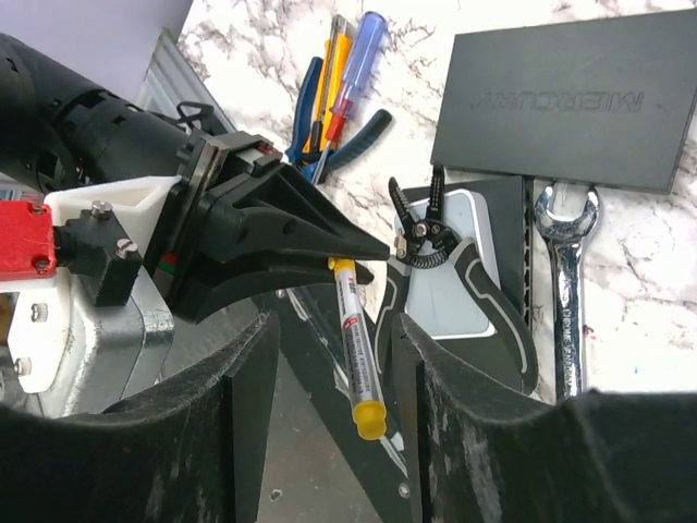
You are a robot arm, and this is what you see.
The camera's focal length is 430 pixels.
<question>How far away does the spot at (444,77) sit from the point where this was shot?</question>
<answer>355 mm</answer>
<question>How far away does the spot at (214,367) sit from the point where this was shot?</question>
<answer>92 mm</answer>
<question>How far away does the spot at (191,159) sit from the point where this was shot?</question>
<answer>154 mm</answer>
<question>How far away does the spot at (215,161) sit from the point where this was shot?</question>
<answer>154 mm</answer>
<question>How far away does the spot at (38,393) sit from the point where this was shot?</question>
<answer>116 mm</answer>
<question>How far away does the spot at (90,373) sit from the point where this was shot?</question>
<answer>109 mm</answer>
